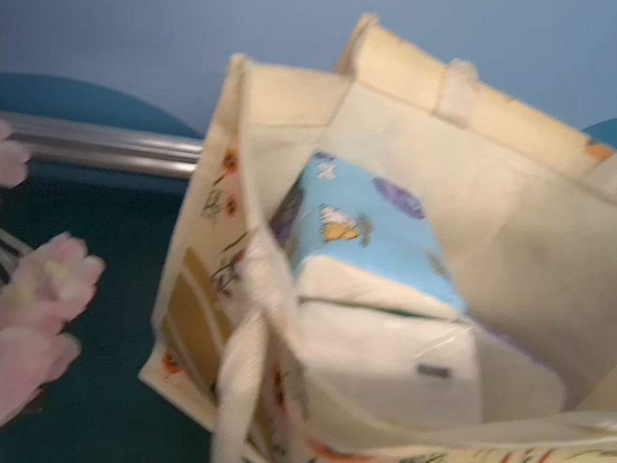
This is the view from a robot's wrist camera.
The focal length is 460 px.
**Question:** Estimate the camera's range to the surface at 396,60. Give it in centimetres.
**Answer:** 28.0 cm

**Question:** Say how far the surface at 183,102 is from the surface at 65,293. Give it in centimetres.
**Answer:** 34.4 cm

**Question:** What depth does the camera see the surface at 183,102 at in centimetres?
**Answer:** 51.5 cm

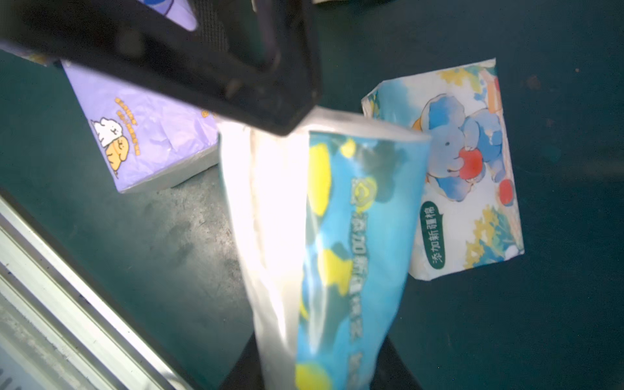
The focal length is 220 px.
**Question:** Estimate the camera's range to the surface at 143,281. Give it in centimetres.
**Answer:** 20.9 cm

**Question:** Say how far the surface at 263,364 is from the surface at 143,281. Give it in centimetres.
**Answer:** 21.2 cm

**Question:** What depth does the camera see the surface at 263,364 at in centimetres?
**Answer:** 6.0 cm

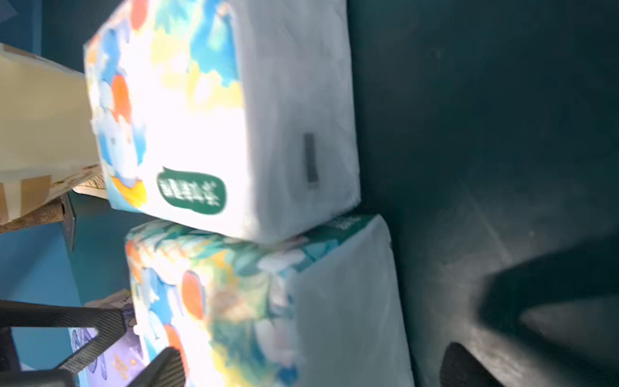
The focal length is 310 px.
**Question:** Estimate the camera's range to the surface at 196,94. Give it in centimetres.
**Answer:** 9.5 cm

**Question:** Say how far the surface at 196,94 is from the surface at 31,156. Give it in centimetres.
**Answer:** 21.2 cm

**Question:** What depth does the camera see the surface at 458,359 at in centimetres?
**Answer:** 8.7 cm

